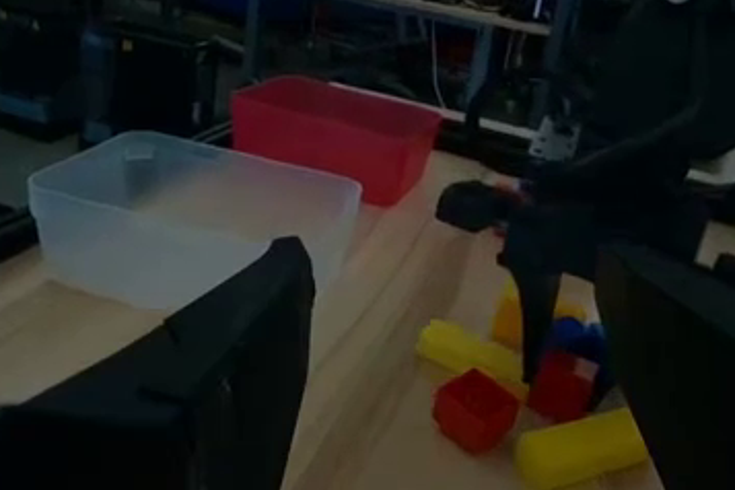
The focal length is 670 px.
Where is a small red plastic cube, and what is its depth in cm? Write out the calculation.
Location: (476, 406)
Opposite edges: (442, 386), (506, 436)
Apparent span = sqrt((506 - 442)**2 + (436 - 386)**2) = 81 px
True span ~ 4.2 cm
Depth = focal length * true span / apparent span = 670 * 4.2 / 81 = 34.7 cm
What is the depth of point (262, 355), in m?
0.08
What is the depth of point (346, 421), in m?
0.34
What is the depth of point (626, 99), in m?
0.27
